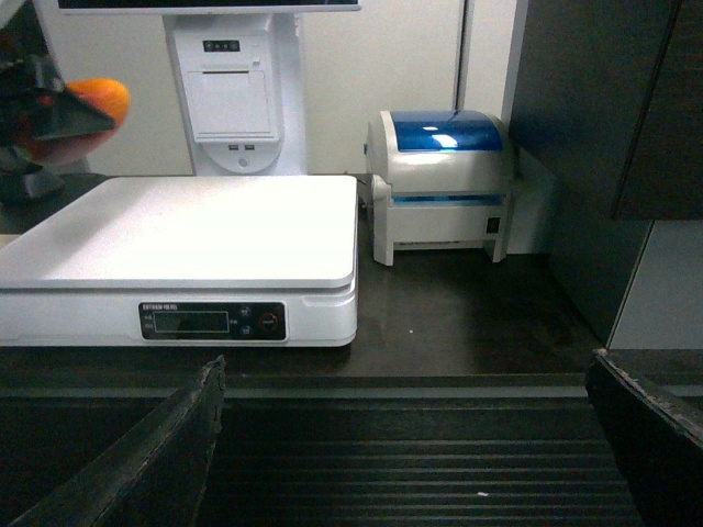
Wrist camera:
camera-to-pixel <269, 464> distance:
471mm
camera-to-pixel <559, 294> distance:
514mm
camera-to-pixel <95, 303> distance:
384mm
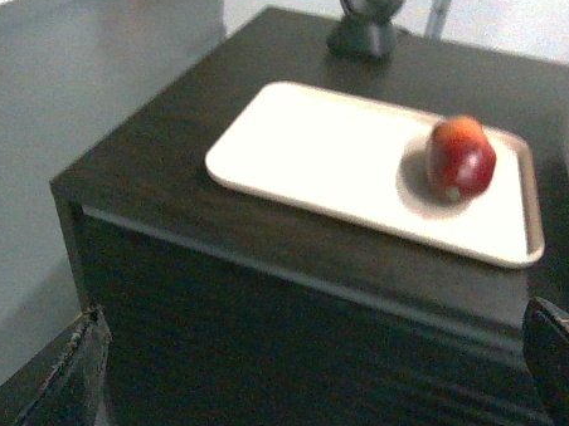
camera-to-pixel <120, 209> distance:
428mm
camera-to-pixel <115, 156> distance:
480mm
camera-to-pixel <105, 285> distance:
477mm
